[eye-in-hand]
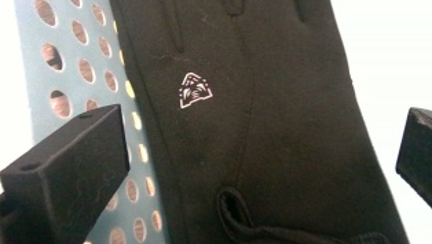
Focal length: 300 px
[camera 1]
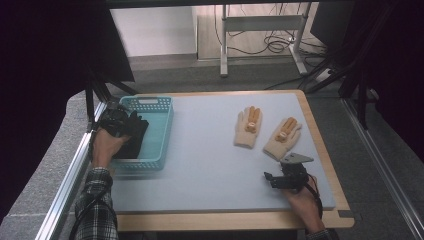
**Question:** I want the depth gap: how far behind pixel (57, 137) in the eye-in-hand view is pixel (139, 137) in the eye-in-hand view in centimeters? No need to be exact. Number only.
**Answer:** 6

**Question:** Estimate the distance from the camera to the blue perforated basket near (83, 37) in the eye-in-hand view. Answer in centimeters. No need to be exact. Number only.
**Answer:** 11

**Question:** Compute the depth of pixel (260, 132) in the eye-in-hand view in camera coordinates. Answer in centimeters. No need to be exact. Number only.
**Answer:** 11

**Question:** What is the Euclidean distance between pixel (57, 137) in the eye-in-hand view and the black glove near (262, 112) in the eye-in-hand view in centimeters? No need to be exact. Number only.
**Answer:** 7

